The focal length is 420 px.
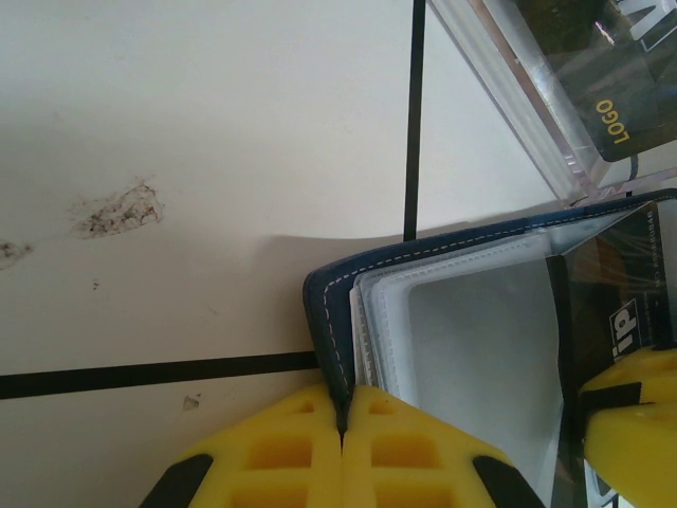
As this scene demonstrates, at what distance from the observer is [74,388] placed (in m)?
0.072

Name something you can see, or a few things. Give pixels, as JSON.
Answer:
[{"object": "clear plastic box", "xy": [518, 95]}]

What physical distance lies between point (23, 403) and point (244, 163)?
0.188 feet

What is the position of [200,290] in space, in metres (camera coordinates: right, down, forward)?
(-0.027, 0.007, 0.082)

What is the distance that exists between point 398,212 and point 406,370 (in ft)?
0.125

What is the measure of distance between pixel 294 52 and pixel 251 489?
83mm

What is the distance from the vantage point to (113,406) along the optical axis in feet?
0.247

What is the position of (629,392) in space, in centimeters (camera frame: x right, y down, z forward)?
(8.0, 3.7, 11.3)

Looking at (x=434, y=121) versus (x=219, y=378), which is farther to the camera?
(x=434, y=121)

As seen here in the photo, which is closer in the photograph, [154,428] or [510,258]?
[154,428]

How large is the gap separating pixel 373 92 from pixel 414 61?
0.051 feet

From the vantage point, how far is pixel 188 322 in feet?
0.266

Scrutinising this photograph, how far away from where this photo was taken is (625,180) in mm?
129

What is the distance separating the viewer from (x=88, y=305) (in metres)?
0.073

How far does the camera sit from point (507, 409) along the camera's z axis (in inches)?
4.17

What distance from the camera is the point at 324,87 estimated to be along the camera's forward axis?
0.093 metres

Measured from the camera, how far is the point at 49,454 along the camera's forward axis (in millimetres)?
71

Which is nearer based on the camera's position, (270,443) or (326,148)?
(270,443)
